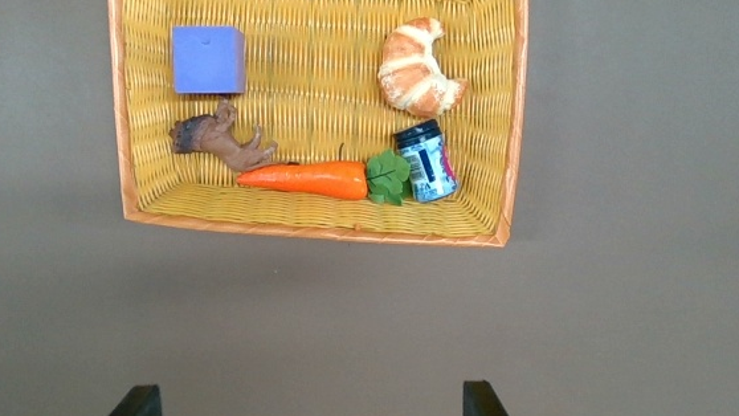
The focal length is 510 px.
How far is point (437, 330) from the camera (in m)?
0.601
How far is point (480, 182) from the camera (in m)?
0.549
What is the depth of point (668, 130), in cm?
55.6
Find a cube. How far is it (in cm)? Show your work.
Pixel: (208, 54)
Endpoints: (174, 60), (244, 60)
Apparent size = 244 - 174 = 70 px
Actual size ≈ 6.7 cm
Distance = focal length · actual size / apparent size = 510 · 6.7 / 70 = 48.8 cm
